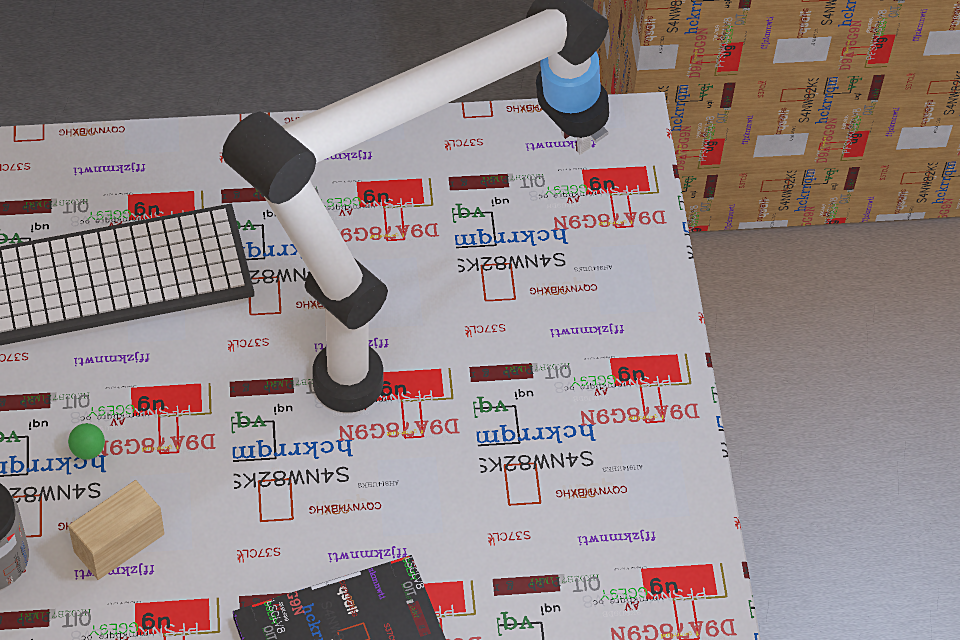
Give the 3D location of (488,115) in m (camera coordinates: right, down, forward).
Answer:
(0.010, -0.250, 2.950)

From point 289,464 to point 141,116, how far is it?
159.5cm

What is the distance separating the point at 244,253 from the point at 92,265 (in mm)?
175

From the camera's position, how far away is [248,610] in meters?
2.545

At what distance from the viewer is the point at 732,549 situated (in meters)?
2.626

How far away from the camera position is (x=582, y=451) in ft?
8.820

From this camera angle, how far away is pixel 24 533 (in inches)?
100.61

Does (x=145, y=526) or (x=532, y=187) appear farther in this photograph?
(x=532, y=187)

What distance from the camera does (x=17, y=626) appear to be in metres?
2.545

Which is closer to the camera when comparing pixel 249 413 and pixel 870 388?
pixel 249 413

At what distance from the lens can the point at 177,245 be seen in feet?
9.204

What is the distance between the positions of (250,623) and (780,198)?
66.85 inches

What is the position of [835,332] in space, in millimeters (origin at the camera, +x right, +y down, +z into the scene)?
(579, 20, 3932)

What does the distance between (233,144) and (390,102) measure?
17.8 cm

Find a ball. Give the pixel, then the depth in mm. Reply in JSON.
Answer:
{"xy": [86, 441], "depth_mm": 2631}

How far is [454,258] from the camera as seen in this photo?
282.9 centimetres

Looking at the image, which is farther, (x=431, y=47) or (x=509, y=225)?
(x=431, y=47)

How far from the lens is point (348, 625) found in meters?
2.539
